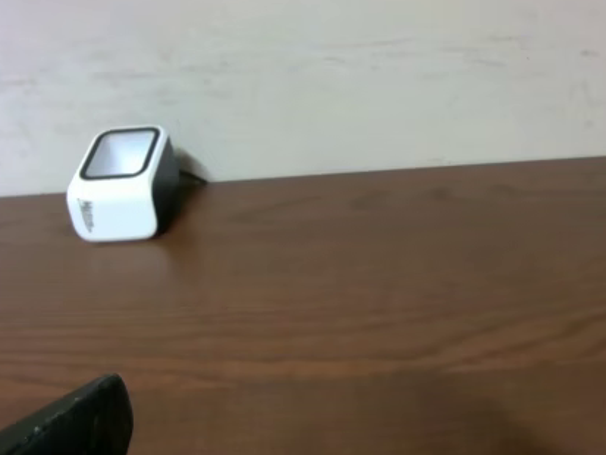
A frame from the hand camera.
* **lens-to-point (222,423) distance:** 298 mm
* **estimated 3D distance, point (267,306) to point (584,138):** 447 mm
* **more remote of point (575,126) and point (91,421):** Point (575,126)
